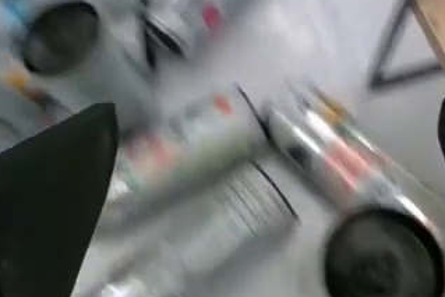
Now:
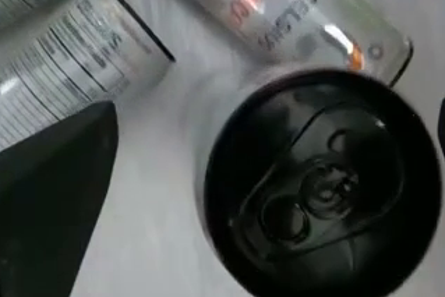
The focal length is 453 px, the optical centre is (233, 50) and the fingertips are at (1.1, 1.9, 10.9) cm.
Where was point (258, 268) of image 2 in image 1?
out of view
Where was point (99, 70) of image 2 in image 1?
[252, 219]
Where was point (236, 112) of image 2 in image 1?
[331, 238]
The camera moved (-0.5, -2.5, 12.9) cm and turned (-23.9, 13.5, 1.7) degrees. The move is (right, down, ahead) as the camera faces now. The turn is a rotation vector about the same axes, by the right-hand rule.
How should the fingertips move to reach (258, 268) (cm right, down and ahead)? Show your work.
Same point in image 1: out of view, so can't triangulate
Depth by eye ≈ 10.0 cm
Right of the camera = (x - centre x) × depth / focal length = (258 - 233) × 10.0 / 453 = 0.6 cm
Down from the camera = (y - centre y) × depth / focal length = (268 - 50) × 10.0 / 453 = 4.8 cm
From the fingertips = (right, down, depth) - fingertips = (0.6, 4.8, 10.0) - (1.1, 1.9, 10.9) = (-0.5, 2.9, -0.9) cm
Between the fingers? no
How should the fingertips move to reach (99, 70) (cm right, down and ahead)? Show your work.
Same point in image 1: (252, 219)
Lens distortion: small
Without the rotation = (252, 219) rotated by (23.9, -13.5, -1.7) degrees = (147, 24)
Shift in x = 147 - 99 = 48 px
Pixels from centre = 147 - 233 = -86 px
Depth = (focal length × move right - pixels from centre × move ahead) / shift = (453 × (-0.5) - (-86) × 12.9) / 48 = (-226.5 - (-1109.4)) / 48 = 882.9 / 48 = 18.4 cm
Right of the camera = (x - centre x) × depth / focal length = (99 - 233) × 18.4 / 453 = -5.4 cm
Down from the camera = (y - centre y) × depth / focal length = (70 - 50) × 18.4 / 453 = 0.8 cm
From the fingertips = (right, down, depth) - fingertips = (-5.4, 0.8, 18.4) - (1.1, 1.9, 10.9) = (-6.5, -1.1, 7.5) cm
Between the fingers? no
